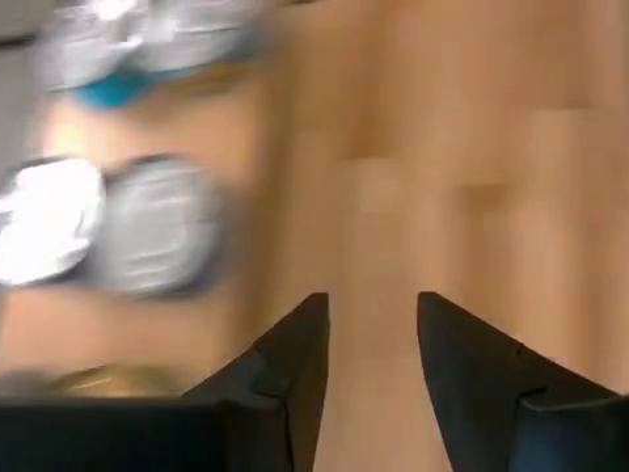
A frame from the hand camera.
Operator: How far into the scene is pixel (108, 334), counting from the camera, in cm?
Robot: The depth is 27.8 centimetres.
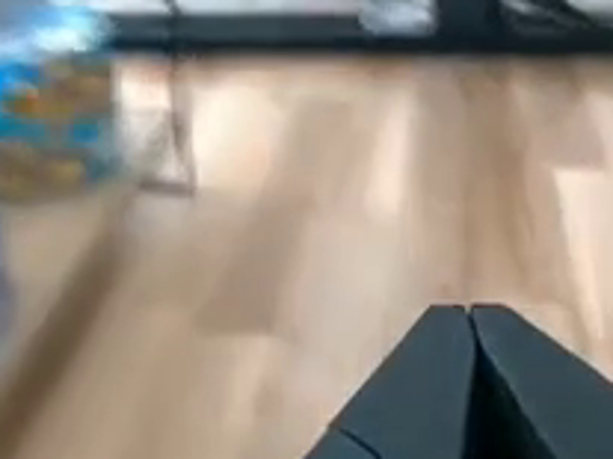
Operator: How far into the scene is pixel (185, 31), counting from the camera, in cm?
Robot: The depth is 77.8 centimetres.
